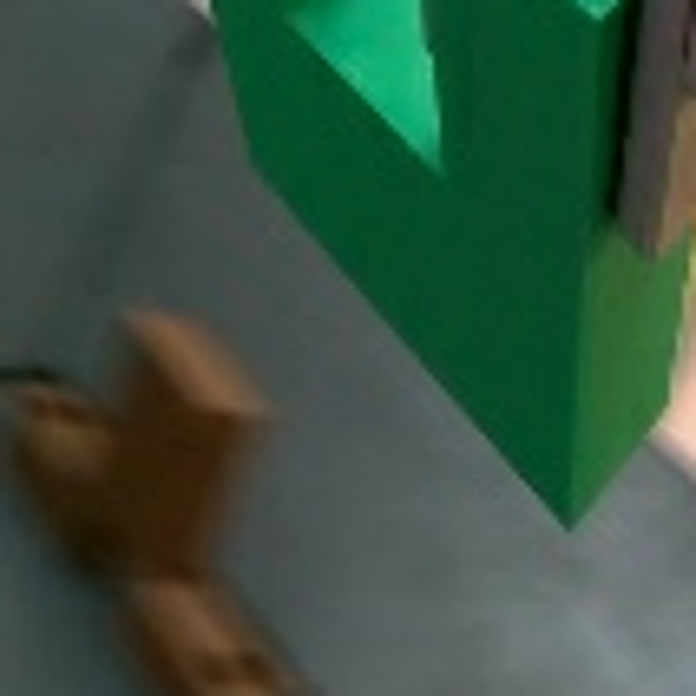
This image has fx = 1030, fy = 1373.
Could you estimate how far the spot at x=338, y=154 is from the camera? Report lengths in inches. Roughly is fine.
=> Approximately 7 inches
Could you estimate how far the spot at x=646, y=561 is from the camera? Report lengths in inches. Roughly is fine.
=> Approximately 20 inches
Could you estimate how far the spot at x=160, y=279 is from the camera? Report lengths in inches. Roughly is fine.
=> Approximately 25 inches
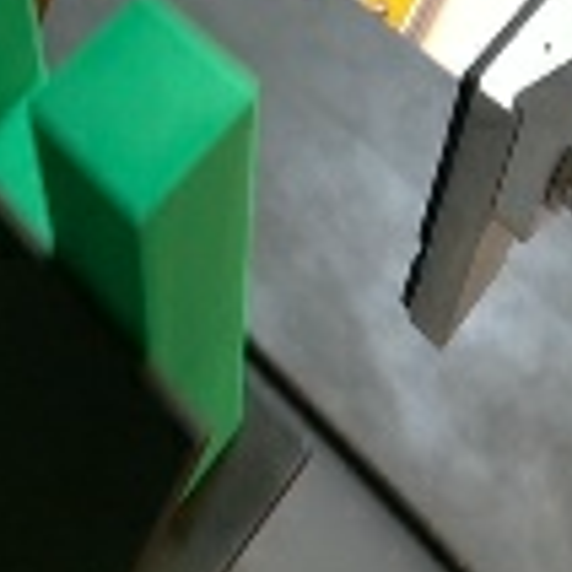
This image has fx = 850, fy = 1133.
Could you estimate how far the spot at x=461, y=369 is from the camera? Report lengths in inches. Roughly is fine.
=> Approximately 16 inches
Could you estimate how far the spot at x=153, y=563 is from the camera? Report lengths in inches. Roughly is fine.
=> Approximately 8 inches
Could you estimate how far the spot at x=412, y=375 is from the camera? Report lengths in inches. Roughly is fine.
=> Approximately 16 inches
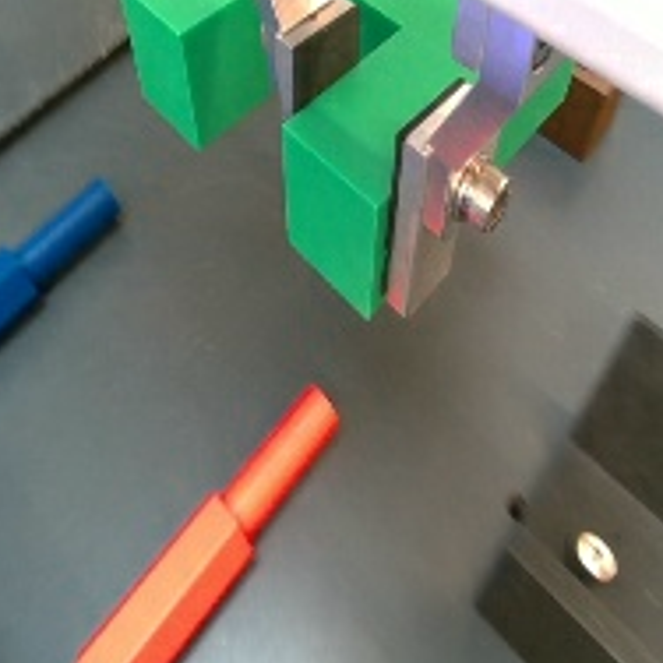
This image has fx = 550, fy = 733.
Could you estimate how far the spot at x=484, y=347 is from the camera? Report lengths in inches. Roughly is fine.
=> Approximately 9 inches
Could you estimate how far the spot at x=174, y=558 is from the camera? Report lengths in inches. Roughly is fine.
=> Approximately 7 inches
Could you estimate how far the spot at x=121, y=22 is from the camera? Report lengths in inches. Roughly is fine.
=> Approximately 12 inches
